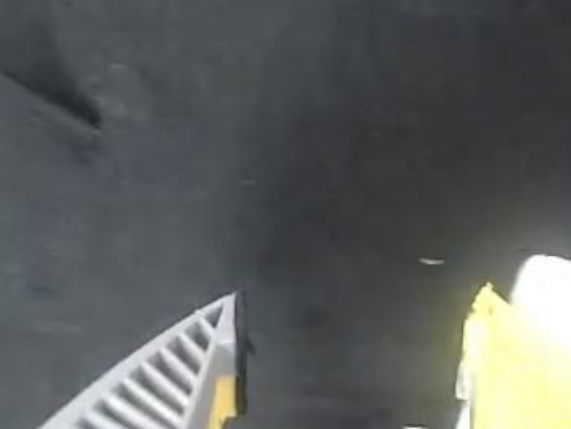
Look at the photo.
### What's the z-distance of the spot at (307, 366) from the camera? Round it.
14 centimeters

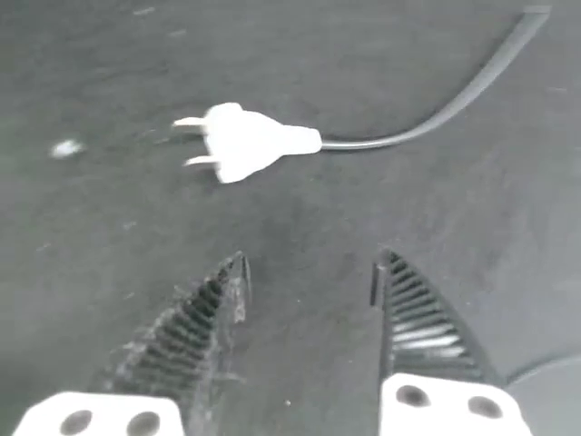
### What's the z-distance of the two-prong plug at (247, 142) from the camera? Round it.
15 centimeters

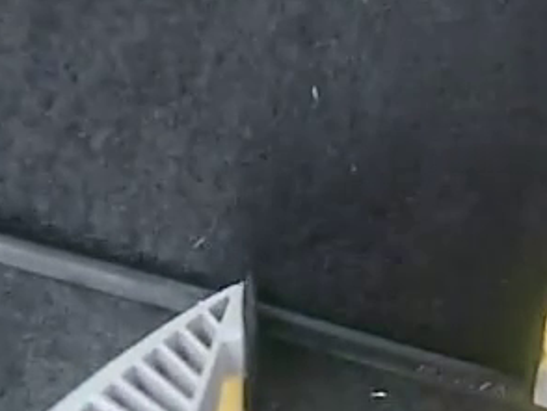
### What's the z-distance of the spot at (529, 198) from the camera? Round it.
12 centimeters

